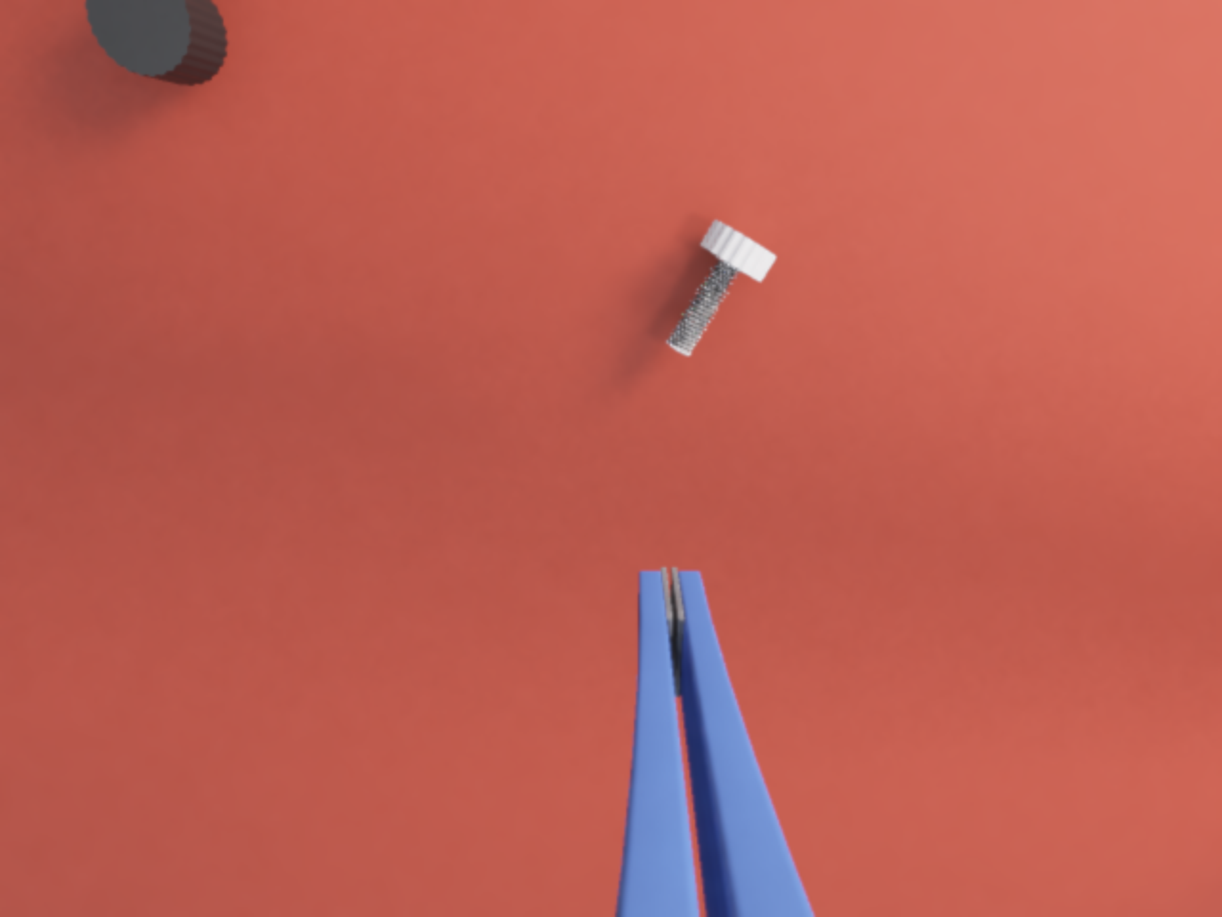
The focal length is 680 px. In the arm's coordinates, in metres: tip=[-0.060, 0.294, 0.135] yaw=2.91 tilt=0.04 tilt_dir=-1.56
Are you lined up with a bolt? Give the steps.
Bolt: pixel (730, 260)
Spot straight below the gripper: (650, 442)
Error right in the image ≈ 0.018 m
Error up in the image ≈ 0.058 m
Image right, in the arm's axes = (cos(yaw), sin(yaw)) = (cos(2.91), sin(2.91)) = (-0.973, 0.230)
Image up, in the arm's axes = (-sin(yaw), cos(yaw)) = (-0.230, -0.973)
Move = error right · image right + error up · image up = 0.018 · (-0.973, 0.230) + 0.058 · (-0.230, -0.973) = (-0.031, -0.052) m
Goal = tip + move = (-0.060, 0.294) + (-0.031, -0.052) = (-0.091, 0.242) m
Distance to move = √((-0.031)² + (-0.052)²) = 0.061 m
Lined up (within 0.02 m)? 0.061 ≥ 0.02, so no
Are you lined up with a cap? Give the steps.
Cap: pixel (161, 37)
Spot straight below the gripper: (650, 442)
Error right in the image ≈ -0.120 m
Error up in the image ≈ 0.107 m
Image right, in the arm's axes = (cos(yaw), sin(yaw)) = (cos(2.91), sin(2.91)) = (-0.973, 0.230)
Image up, in the arm's axes = (-sin(yaw), cos(yaw)) = (-0.230, -0.973)
Move = error right · image right + error up · image up = -0.120 · (-0.973, 0.230) + 0.107 · (-0.230, -0.973) = (0.092, -0.132) m
Goal = tip + move = (-0.060, 0.294) + (0.092, -0.132) = (0.032, 0.162) m
Distance to move = √(0.092² + (-0.132)²) = 0.161 m
Lined up (within 0.02 m)? 0.161 ≥ 0.02, so no
